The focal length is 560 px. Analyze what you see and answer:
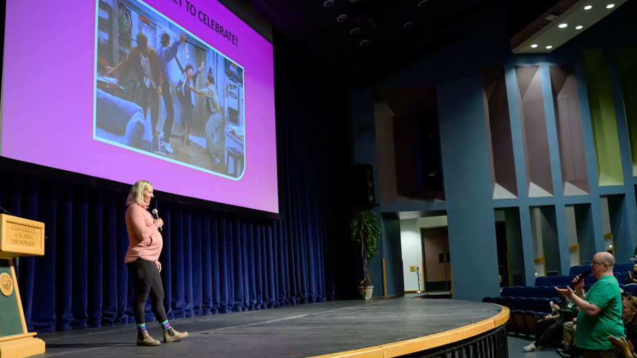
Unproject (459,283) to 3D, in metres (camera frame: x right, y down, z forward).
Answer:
(3.03, 2.24, 12.12)

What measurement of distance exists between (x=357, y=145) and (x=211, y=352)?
9.67 m

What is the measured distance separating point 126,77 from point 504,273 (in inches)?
486

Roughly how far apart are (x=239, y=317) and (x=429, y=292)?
11.3m

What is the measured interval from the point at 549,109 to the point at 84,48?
10590 millimetres

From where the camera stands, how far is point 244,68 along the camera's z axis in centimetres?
787

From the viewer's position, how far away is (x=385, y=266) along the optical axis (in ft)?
39.3

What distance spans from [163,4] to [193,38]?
0.61 meters

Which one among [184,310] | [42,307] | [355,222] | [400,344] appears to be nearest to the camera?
[400,344]

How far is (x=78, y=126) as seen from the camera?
474 cm

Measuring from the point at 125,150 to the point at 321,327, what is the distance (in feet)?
8.35

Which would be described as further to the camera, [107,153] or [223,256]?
[223,256]

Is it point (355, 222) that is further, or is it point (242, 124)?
point (355, 222)

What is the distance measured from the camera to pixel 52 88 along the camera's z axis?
4502 mm

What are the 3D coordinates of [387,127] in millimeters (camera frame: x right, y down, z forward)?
(1616, -1198, 13054)

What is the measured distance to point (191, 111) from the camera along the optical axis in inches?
251

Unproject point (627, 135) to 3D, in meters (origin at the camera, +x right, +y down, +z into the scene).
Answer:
(6.92, -0.98, 12.56)

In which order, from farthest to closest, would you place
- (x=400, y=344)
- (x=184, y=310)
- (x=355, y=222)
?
(x=355, y=222) > (x=184, y=310) > (x=400, y=344)

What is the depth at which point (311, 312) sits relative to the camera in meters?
6.47

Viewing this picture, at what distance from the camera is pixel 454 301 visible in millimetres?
7448

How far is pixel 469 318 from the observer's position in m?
4.20

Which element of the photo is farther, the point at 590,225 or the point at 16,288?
the point at 590,225

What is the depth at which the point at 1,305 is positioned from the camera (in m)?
2.95
